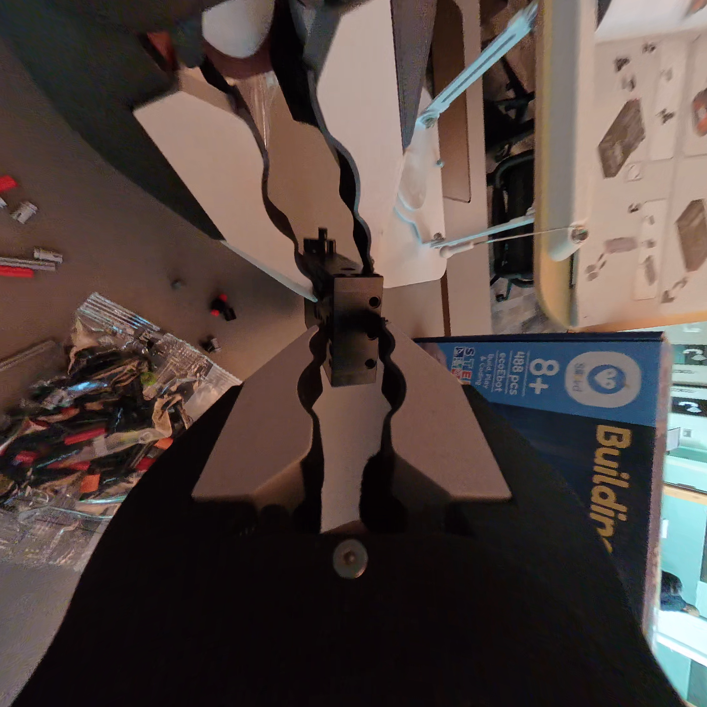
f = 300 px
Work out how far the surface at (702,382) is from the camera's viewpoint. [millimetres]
4922 millimetres, roughly.
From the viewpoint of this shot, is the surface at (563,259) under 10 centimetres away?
Nope.
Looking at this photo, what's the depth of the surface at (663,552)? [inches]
167.0 inches, roughly.
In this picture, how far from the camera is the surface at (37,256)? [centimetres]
The camera is 14.6 centimetres from the surface at (37,256).
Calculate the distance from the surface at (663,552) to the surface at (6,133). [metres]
Looks like 6.828 metres.
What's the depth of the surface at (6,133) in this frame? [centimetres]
14.0 centimetres.
